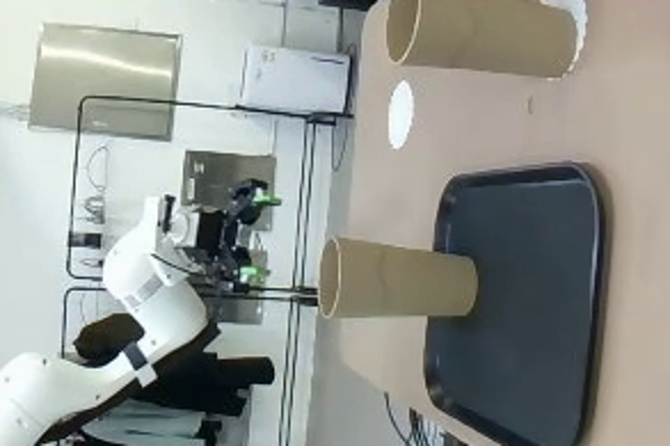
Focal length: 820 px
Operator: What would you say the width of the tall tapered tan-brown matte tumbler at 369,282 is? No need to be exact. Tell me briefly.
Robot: I'd estimate 7 centimetres.
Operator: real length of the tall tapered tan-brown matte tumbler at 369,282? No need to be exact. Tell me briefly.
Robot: It's 17 centimetres long.
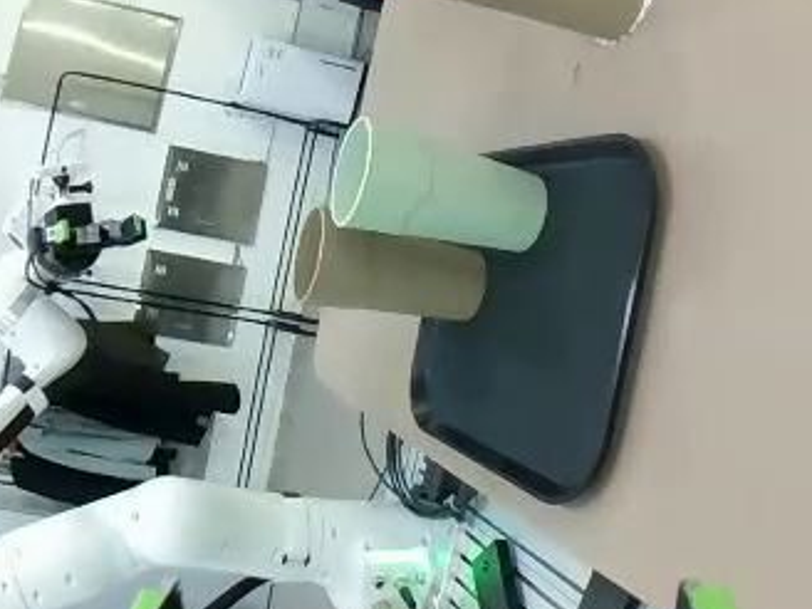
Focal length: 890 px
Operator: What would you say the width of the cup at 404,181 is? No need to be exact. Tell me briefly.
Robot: I'd estimate 7 centimetres.
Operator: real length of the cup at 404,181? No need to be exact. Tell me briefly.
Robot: It's 17 centimetres long.
